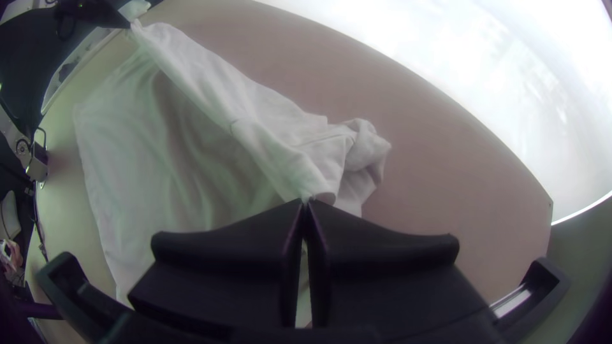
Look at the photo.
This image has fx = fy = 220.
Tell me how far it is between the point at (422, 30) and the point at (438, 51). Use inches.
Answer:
2.3 inches
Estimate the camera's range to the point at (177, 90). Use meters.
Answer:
0.299 meters
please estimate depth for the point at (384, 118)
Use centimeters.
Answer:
28.2 centimeters
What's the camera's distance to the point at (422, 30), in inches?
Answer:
15.4 inches
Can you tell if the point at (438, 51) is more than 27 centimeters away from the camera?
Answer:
Yes
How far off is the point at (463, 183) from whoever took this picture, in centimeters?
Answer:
24.1 centimeters
